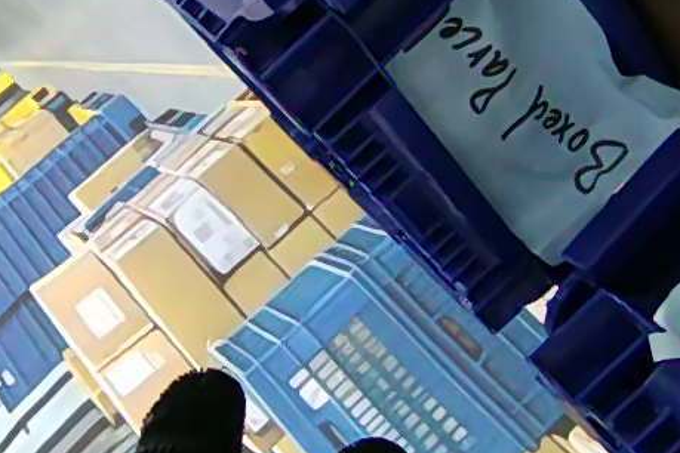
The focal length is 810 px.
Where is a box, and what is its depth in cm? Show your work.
Location: (83, 295)
Endpoints: (59, 331), (121, 283)
Span in the image = √((121 − 59)² + (331 − 283)²) = 78 px
Physical span ≈ 5.7 cm
Depth = focal length × physical span / span in the image = 810 × 5.7 / 78 = 59.2 cm
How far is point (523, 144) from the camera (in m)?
0.365
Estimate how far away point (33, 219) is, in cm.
65.1
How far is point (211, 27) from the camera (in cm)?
35.7
